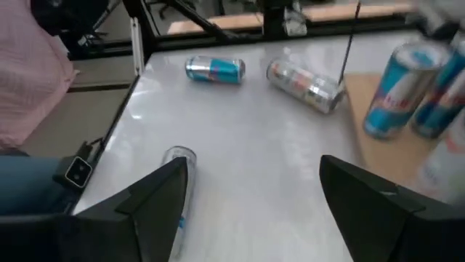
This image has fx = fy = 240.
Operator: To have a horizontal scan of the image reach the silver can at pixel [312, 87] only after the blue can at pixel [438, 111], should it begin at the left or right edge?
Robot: right
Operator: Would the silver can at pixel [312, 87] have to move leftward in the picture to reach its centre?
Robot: yes
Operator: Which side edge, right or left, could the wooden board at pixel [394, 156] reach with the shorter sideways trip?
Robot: right
